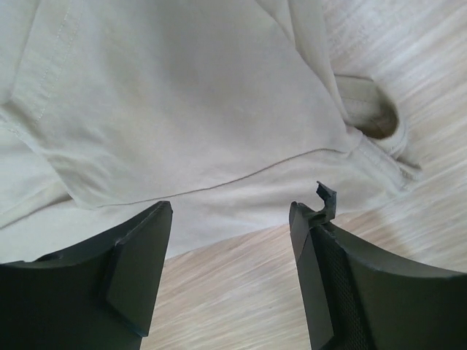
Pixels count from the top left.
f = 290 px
Which way is the tan cloth located at (208, 106), left or right of the gripper jaws?
=> left
Robot, how far forward along the tool axis is the tan cloth located at (208, 106) from your fingertips?
=> 7.8 centimeters
